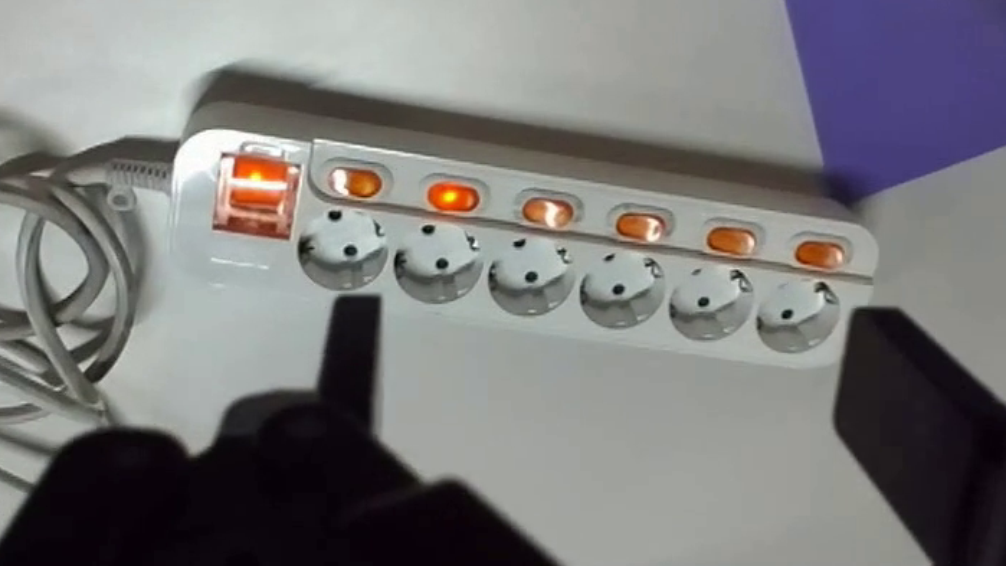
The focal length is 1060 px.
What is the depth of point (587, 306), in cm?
48.1
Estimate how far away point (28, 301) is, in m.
0.483
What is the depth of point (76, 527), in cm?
9.9
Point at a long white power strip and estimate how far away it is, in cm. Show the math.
Position in the image: (582, 251)
Edge pixels: (171, 185), (869, 295)
Span in the image = √((869 - 171)² + (295 - 185)²) = 707 px
Actual span ≈ 31.4 cm
Distance from the camera = focal length × actual span / span in the image = 1060 × 31.4 / 707 = 47.1 cm
